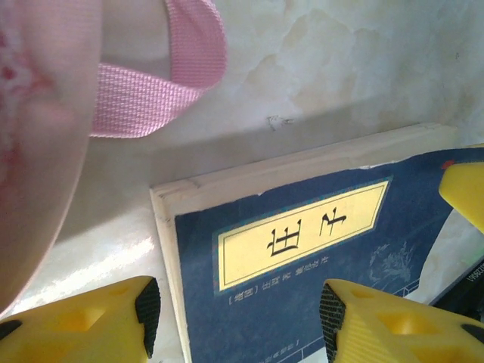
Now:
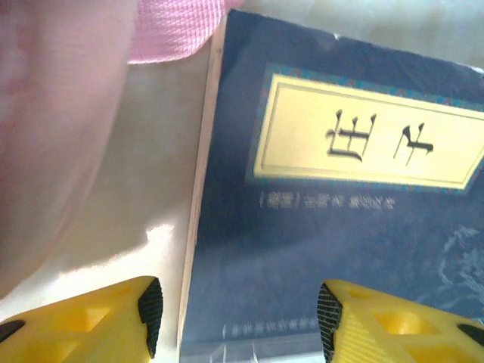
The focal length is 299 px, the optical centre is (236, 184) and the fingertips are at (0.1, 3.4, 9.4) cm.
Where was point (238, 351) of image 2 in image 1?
out of view
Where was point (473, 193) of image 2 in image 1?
[379, 226]
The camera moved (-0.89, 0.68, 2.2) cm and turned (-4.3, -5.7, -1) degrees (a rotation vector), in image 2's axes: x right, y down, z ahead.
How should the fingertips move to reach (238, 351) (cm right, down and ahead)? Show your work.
Match in image 1: out of view, so can't triangulate
Estimated depth ≈ 12.6 cm
Right of the camera = (x − centre x) × depth ÷ focal length = (238 − 236) × 12.6 ÷ 299 = 0.1 cm
Down from the camera = (y − centre y) × depth ÷ focal length = (351 − 184) × 12.6 ÷ 299 = 7.0 cm
Offset = (right, down, depth) − fingertips = (0.1, 7.0, 12.6) − (0.1, 3.4, 9.4) = (0.0, 3.6, 3.2) cm
Between the fingers? no
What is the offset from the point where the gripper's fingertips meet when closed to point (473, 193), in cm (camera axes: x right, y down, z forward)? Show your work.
Match in image 1: (379, 226)
Lens distortion: small
With the camera's turn undone = (379, 226) rotated by (4.3, 5.7, 1) degrees = (416, 208)
Shift in x = 416 − 473 = -57 px
Pixels from centre = 416 − 236 = 180 px
Depth = (focal length × move right − pixels from centre × move ahead) ÷ shift = (299 × (-0.89) − 180 × 2.2) ÷ (-57) = (-266.11 − 396) ÷ (-57) = -662.11 ÷ (-57) = 11.6 cm
Right of the camera = (x − centre x) × depth ÷ focal length = (473 − 236) × 11.6 ÷ 299 = 9.2 cm
Down from the camera = (y − centre y) × depth ÷ focal length = (193 − 184) × 11.6 ÷ 299 = 0.3 cm
Offset = (right, down, depth) − fingertips = (9.2, 0.3, 11.6) − (0.1, 3.4, 9.4) = (9.1, -3.1, 2.2) cm
Between the fingers? no
